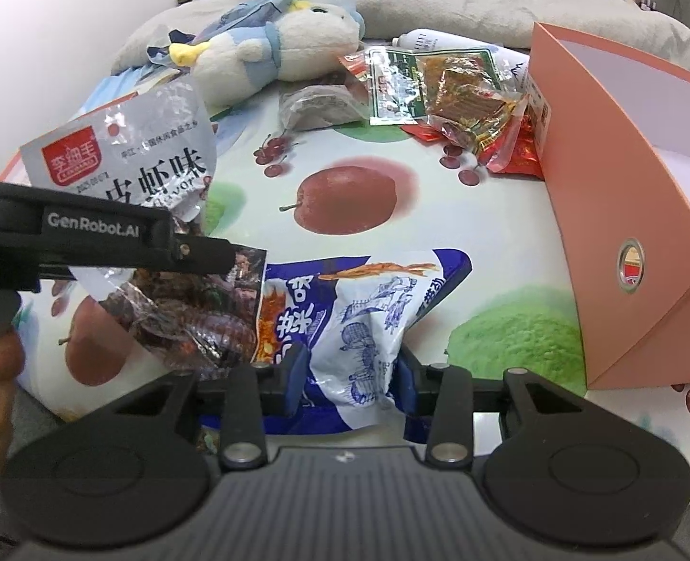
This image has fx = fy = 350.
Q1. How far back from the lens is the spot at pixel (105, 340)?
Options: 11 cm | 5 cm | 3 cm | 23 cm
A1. 23 cm

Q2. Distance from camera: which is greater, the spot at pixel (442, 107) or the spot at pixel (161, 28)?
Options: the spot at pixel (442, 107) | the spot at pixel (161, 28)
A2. the spot at pixel (161, 28)

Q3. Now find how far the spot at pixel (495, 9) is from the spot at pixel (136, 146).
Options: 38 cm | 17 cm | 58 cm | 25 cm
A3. 58 cm

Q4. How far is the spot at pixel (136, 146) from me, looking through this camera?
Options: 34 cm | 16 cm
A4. 16 cm

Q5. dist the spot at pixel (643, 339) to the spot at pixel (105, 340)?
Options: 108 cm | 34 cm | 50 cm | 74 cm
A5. 34 cm

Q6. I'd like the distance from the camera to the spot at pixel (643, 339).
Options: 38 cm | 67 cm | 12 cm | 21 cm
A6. 12 cm

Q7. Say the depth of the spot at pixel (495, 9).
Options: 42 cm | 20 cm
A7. 42 cm

